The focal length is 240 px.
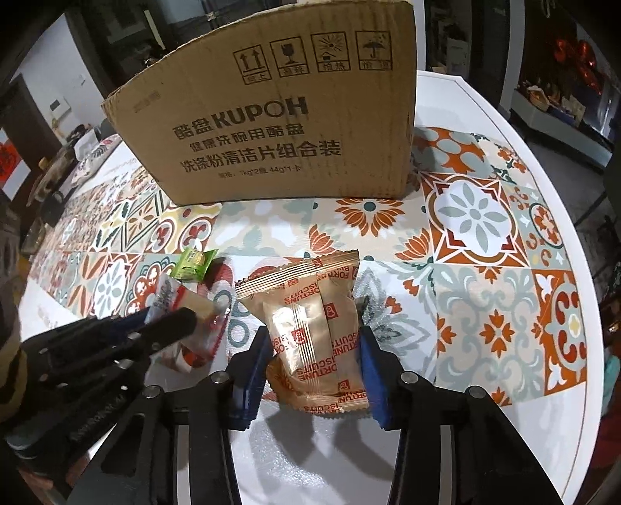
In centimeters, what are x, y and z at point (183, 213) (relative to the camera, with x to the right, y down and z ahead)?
(-13.8, -5.7, 22.2)

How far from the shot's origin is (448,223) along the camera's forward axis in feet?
0.528

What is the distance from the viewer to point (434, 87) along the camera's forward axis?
0.293 m

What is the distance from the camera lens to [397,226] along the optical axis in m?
0.168

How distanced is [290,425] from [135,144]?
243mm

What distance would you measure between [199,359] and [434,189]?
0.228 meters

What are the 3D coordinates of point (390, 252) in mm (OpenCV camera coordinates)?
(52, -11, 159)

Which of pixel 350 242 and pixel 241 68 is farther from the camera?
pixel 350 242

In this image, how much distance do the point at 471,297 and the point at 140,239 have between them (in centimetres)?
32.1

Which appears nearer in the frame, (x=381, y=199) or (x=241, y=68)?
(x=241, y=68)

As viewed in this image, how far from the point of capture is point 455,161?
0.192 m

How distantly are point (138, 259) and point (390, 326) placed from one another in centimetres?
24.9

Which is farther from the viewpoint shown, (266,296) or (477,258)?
(477,258)

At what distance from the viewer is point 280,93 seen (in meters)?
0.107

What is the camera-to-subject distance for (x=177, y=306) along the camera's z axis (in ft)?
0.455

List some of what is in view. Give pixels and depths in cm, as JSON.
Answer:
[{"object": "tan packet", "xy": [311, 315], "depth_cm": 9.9}, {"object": "worktop", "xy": [458, 93], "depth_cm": 27.8}, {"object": "cardboard box", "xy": [272, 117], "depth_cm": 12.3}, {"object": "cloth", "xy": [472, 218], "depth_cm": 15.9}]

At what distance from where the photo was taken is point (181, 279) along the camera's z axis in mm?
178

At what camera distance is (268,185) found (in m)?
0.186
